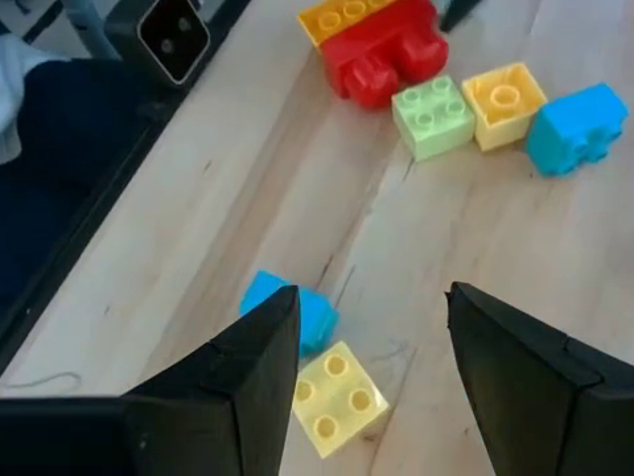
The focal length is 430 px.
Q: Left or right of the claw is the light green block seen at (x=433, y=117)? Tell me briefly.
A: To center on the light green block seen at (x=433, y=117), the arm must translate right.
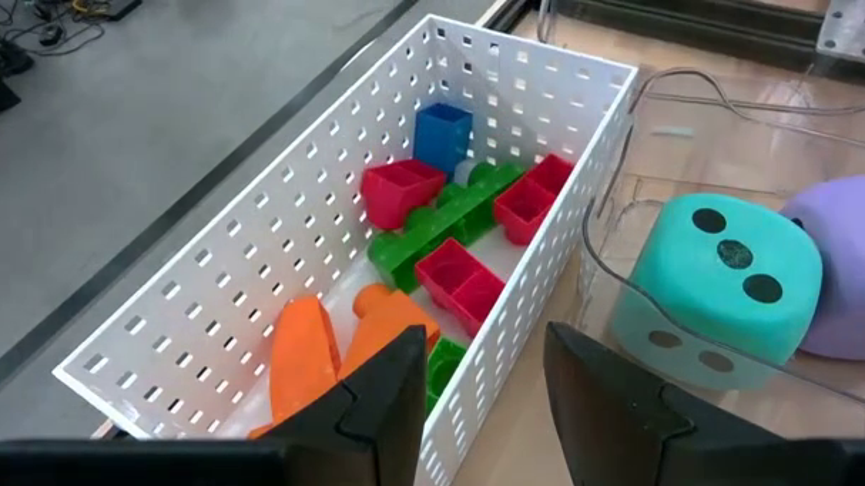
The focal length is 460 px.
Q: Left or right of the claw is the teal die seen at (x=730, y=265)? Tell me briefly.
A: To center on the teal die seen at (x=730, y=265), the arm must translate right.
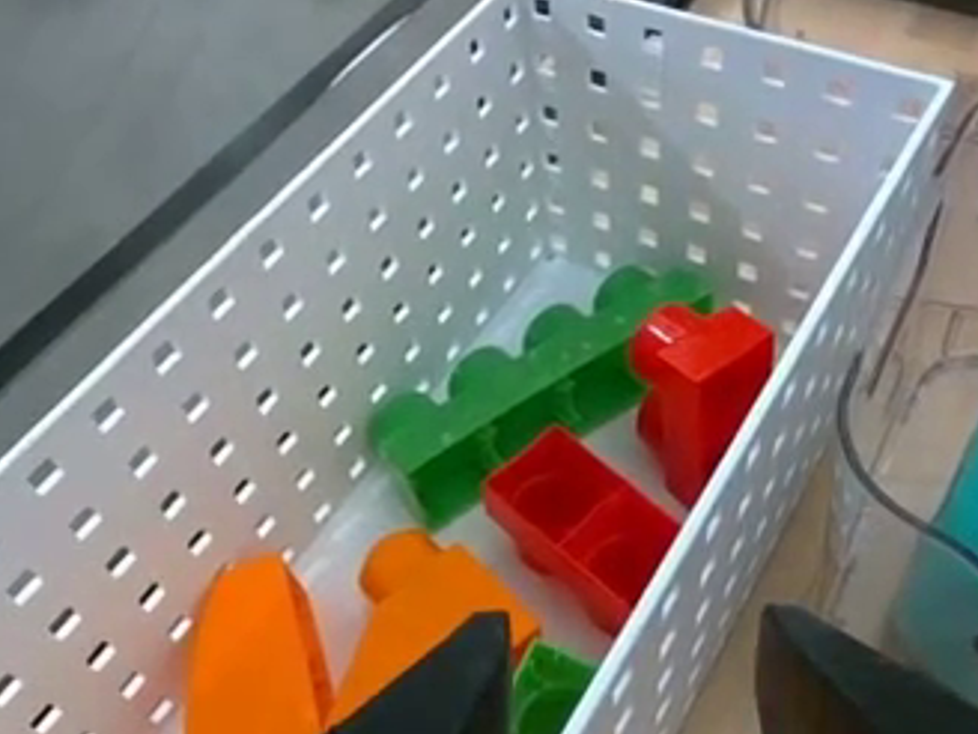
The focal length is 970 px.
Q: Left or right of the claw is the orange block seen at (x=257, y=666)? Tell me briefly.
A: To center on the orange block seen at (x=257, y=666), the arm must translate left.
